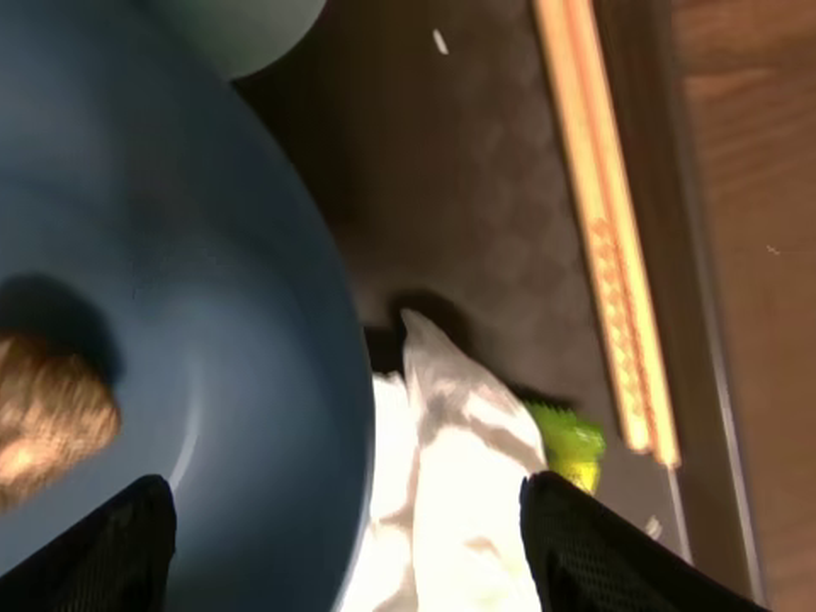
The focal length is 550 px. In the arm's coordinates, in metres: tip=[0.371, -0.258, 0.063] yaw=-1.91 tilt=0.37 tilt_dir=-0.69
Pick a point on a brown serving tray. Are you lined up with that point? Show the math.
Brown serving tray: pixel (410, 113)
Spot straight below the gripper: (326, 437)
Error right in the image: about 0.026 m
Error up in the image: about 0.080 m
Image right, in the arm's axes = (cos(yaw), sin(yaw)) = (cos(-1.91), sin(-1.91)) = (-0.333, -0.943)
Image up, in the arm's axes = (-sin(yaw), cos(yaw)) = (0.943, -0.333)
Move = error right * image right + error up * image up = 0.026 * (-0.333, -0.943) + 0.080 * (0.943, -0.333) = (0.067, -0.051) m
New position = tip + move = (0.371, -0.258) + (0.067, -0.051) = (0.438, -0.309) m
Length of the move = sqrt(0.067^2 + (-0.051)^2) = 0.084 m
Lined up (within 0.02 m)? 0.084 >= 0.02, so no
